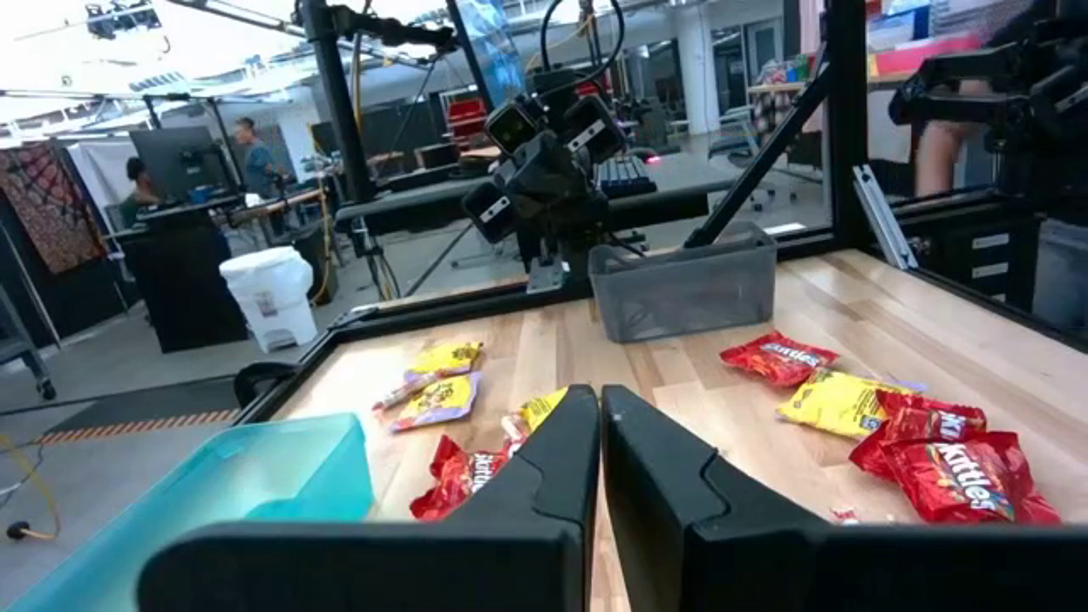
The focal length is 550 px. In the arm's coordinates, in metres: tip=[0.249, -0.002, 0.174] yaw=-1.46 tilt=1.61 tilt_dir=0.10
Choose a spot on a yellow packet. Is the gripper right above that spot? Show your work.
Yellow packet: at (833, 405)
Where the gripper would land: below the image
Offset right in the image ≈ 0.164 m
Offset up in the image ≈ 0.252 m
Image right, in the arm's axes = (cos(yaw), sin(yaw)) = (cos(-1.46), sin(-1.46)) = (0.111, -0.994)
Image up, in the arm's axes = (-sin(yaw), cos(yaw)) = (0.994, 0.111)
Move = offset right × image right + offset up × image up = 0.164 × (0.111, -0.994) + 0.252 × (0.994, 0.111) = (0.269, -0.135) m
New position = tip + move = (0.249, -0.002) + (0.269, -0.135) = (0.518, -0.137) m
Distance to move = √(0.269² + (-0.135)²) = 0.301 m
Lined up (within 0.02 m)? 0.301 ≥ 0.02, so no
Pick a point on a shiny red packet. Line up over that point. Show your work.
Shiny red packet: at (784, 359)
Where the gripper would land: below the image
Offset right in the image ≈ 0.165 m
Offset up in the image ≈ 0.342 m
Image right, in the arm's axes = (cos(yaw), sin(yaw)) = (cos(-1.46), sin(-1.46)) = (0.111, -0.994)
Image up, in the arm's axes = (-sin(yaw), cos(yaw)) = (0.994, 0.111)
Move = offset right × image right + offset up × image up = 0.165 × (0.111, -0.994) + 0.342 × (0.994, 0.111) = (0.358, -0.126) m
New position = tip + move = (0.249, -0.002) + (0.358, -0.126) = (0.607, -0.128) m
Distance to move = √(0.358² + (-0.126)²) = 0.380 m
Lined up already (within 0.02 m)? 0.380 ≥ 0.02, so no
